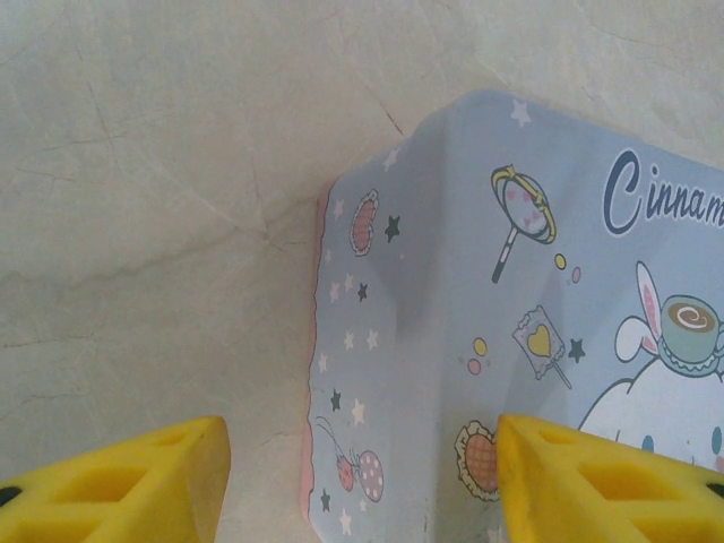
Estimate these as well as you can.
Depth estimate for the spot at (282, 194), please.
Around 15.0 centimeters
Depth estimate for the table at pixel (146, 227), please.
Around 13.1 centimeters
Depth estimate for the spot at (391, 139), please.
Around 17.0 centimeters
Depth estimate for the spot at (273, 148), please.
Around 14.9 centimeters
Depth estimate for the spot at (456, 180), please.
Around 9.2 centimeters
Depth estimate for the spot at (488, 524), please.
Around 9.3 centimeters
